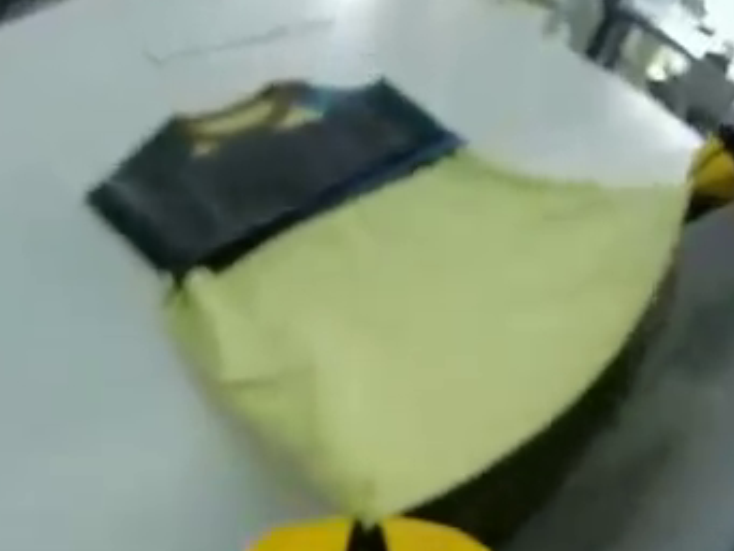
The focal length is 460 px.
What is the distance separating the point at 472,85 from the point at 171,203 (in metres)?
0.432

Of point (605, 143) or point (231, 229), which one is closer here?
point (231, 229)

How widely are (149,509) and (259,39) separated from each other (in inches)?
24.02

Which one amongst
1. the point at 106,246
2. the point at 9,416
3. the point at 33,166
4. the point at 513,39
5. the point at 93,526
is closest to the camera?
the point at 93,526

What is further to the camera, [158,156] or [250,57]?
[250,57]

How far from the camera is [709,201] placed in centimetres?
29.0

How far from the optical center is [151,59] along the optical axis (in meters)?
0.534

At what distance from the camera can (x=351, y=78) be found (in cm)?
53.8

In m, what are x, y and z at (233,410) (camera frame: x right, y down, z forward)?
(-0.078, 0.078, 0.253)

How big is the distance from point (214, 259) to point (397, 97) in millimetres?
302

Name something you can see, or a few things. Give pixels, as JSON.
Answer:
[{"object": "yellow fabric garment", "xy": [410, 315]}]

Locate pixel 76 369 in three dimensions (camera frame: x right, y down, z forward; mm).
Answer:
(-190, 56, 253)

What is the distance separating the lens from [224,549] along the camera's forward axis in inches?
7.94

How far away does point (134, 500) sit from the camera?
8.23 inches

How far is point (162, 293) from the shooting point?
0.299 m

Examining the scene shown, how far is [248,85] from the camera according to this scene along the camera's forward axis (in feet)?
1.636

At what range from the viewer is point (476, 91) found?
0.571 metres

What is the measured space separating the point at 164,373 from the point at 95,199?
0.190 metres
